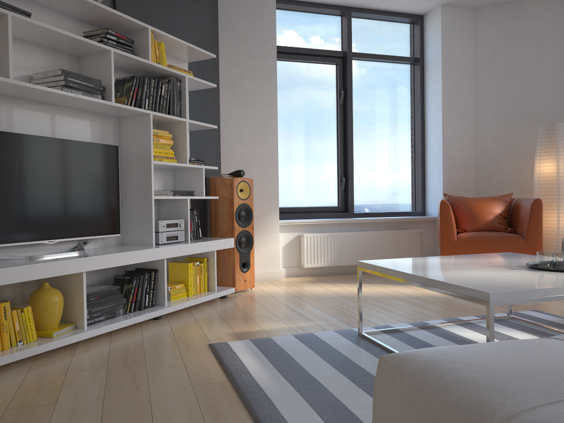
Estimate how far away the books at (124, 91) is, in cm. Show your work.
Endpoints: (133, 75), (126, 105)
Real span ≈ 21.2 cm
Apparent span = sqrt((133 - 126)^2 + (105 - 75)^2) = 31 px
Focal length ≈ 490 px
Depth = focal length * real span / apparent span = 490 * 21.2 / 31 = 335.1 cm
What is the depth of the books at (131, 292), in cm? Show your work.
Endpoints: (127, 275), (132, 312)
Real span ≈ 25.2 cm
Apparent span = sqrt((132 - 127)^2 + (312 - 275)^2) = 37 px
Depth = focal length * real span / apparent span = 490 * 25.2 / 37 = 333.7 cm
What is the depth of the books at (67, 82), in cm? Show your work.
Endpoints: (32, 73), (105, 90)
Real span ≈ 46.1 cm
Apparent span = sqrt((105 - 32)^2 + (90 - 73)^2) = 75 px
Depth = focal length * real span / apparent span = 490 * 46.1 / 75 = 301.2 cm
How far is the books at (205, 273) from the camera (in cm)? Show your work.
Endpoints: (200, 257), (201, 292)
Real span ≈ 28.8 cm
Apparent span = sqrt((201 - 200)^2 + (292 - 257)^2) = 35 px
Depth = focal length * real span / apparent span = 490 * 28.8 / 35 = 403.2 cm
